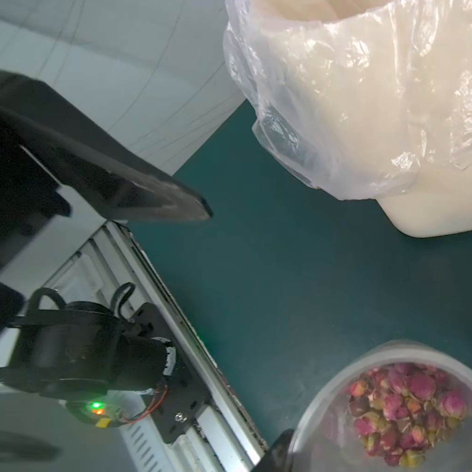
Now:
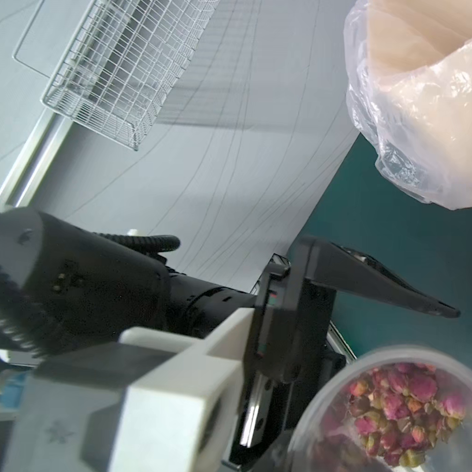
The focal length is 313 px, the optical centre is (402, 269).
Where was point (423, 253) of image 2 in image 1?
[308, 245]
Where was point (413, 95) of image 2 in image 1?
[301, 51]
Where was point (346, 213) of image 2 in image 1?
[221, 186]
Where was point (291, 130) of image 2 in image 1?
[153, 66]
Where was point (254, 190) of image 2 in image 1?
hidden
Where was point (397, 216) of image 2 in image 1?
[284, 200]
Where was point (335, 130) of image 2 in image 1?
[217, 85]
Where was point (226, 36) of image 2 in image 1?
out of view
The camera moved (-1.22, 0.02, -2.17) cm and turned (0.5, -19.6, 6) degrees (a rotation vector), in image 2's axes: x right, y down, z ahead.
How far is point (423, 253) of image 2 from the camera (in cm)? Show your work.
Match in image 1: (308, 245)
Lens distortion: small
With the camera's turn undone = (308, 245) rotated by (-0.5, 19.6, -6) degrees = (416, 253)
Parallax in x = 416 - 423 = -7 px, too small to triangulate
Estimated depth ≈ 49.5 cm
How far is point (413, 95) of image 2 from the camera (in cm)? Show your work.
Match in image 1: (301, 51)
Lens distortion: small, but non-square pixels can throw off triangulation
Estimated depth ≈ 19.8 cm
